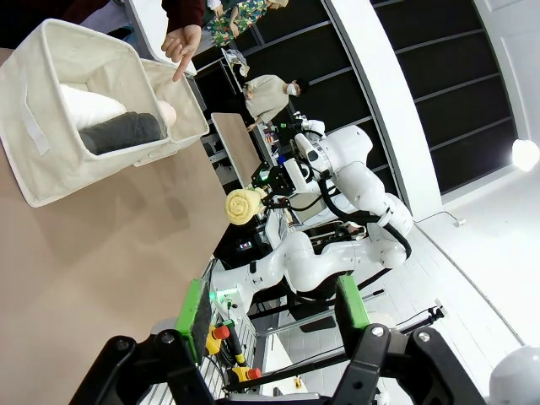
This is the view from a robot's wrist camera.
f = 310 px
**Question:** From where this photo was taken, how far away is the baskets at (42, 143)?
A. 0.14 m B. 0.20 m C. 0.09 m D. 0.30 m
**Answer:** D

**Question:** How far back from the lens is point (464, 161)?
A. 1.69 m B. 2.62 m C. 4.06 m
**Answer:** C

**Question:** Point (515, 306) — depth?
A. 3.08 m B. 2.09 m
**Answer:** B

**Question:** Depth order question: does point (452, 99) come after point (438, 315) going away from the camera?
A. Yes B. No
**Answer:** A

**Question:** How much farther from the camera is point (334, 175) than point (62, 348)?
A. 0.96 m B. 0.22 m C. 0.46 m
**Answer:** C

**Question:** How far does point (368, 113) lie from the point of view of this shot?
A. 4.06 m B. 1.25 m C. 1.85 m D. 2.74 m
**Answer:** A

